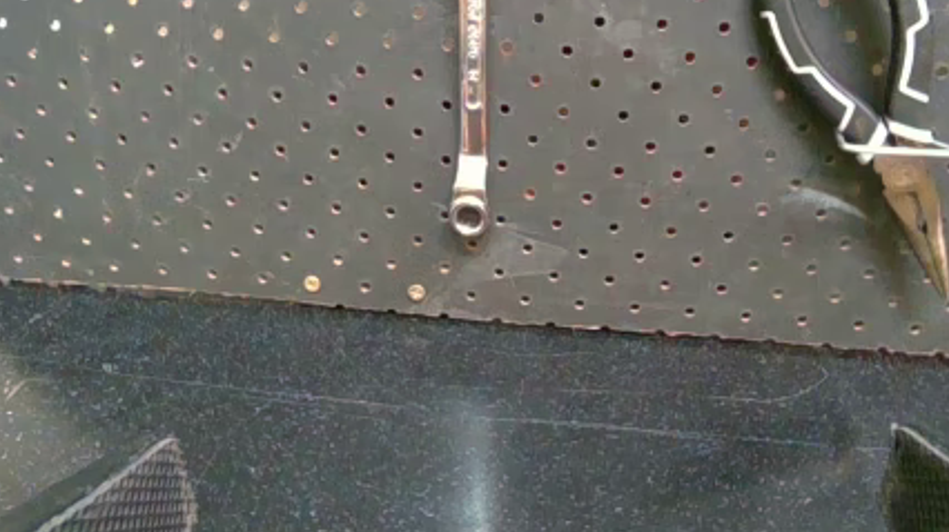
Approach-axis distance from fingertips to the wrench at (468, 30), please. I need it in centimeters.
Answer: Looks like 23.3 centimetres.
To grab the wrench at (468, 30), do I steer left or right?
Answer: Left, no doubt.
